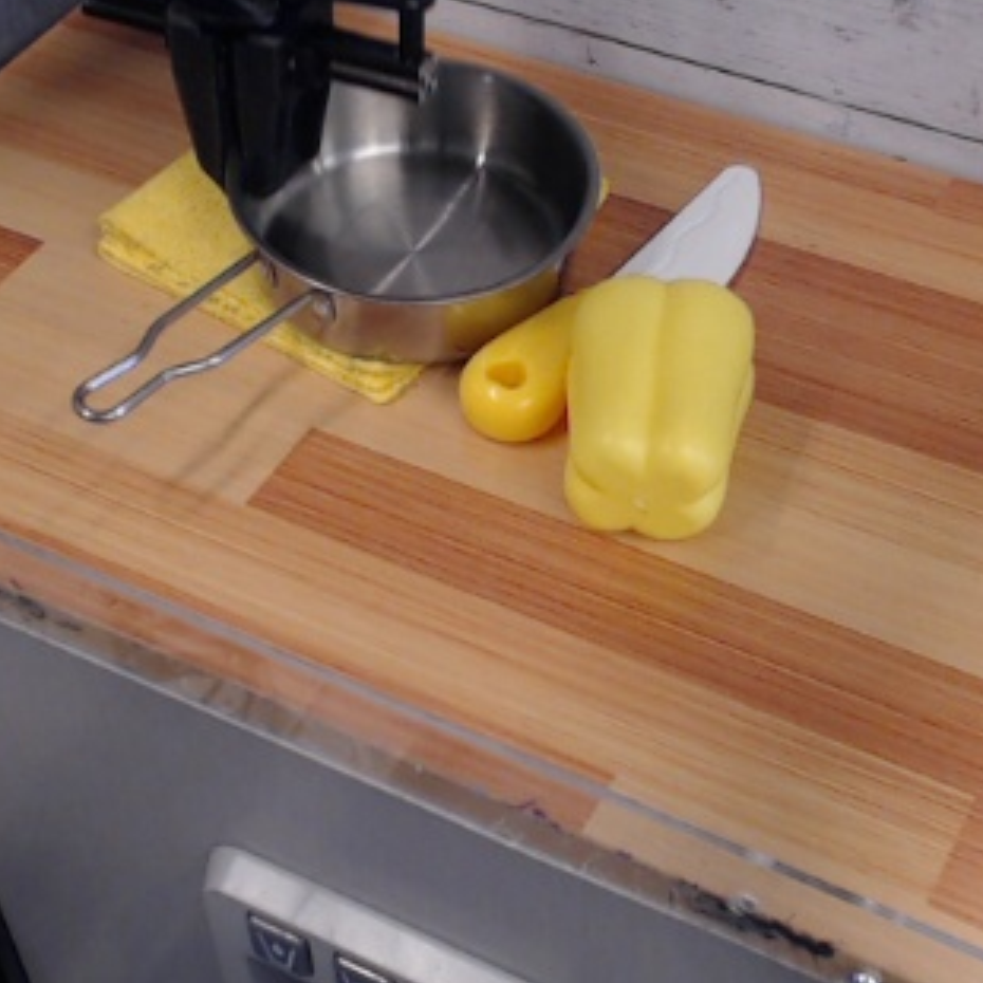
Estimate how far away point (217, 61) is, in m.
0.50
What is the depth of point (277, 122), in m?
0.49
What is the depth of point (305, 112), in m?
0.52
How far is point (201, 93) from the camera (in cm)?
49.9
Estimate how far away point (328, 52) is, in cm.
48.7
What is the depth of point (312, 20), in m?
0.48
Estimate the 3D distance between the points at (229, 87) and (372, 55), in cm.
4.9
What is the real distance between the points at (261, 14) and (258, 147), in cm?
3.4
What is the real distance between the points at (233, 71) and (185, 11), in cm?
2.9
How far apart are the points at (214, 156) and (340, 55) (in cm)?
5.0
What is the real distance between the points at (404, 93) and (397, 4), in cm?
2.5
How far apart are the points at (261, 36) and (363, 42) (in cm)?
2.5
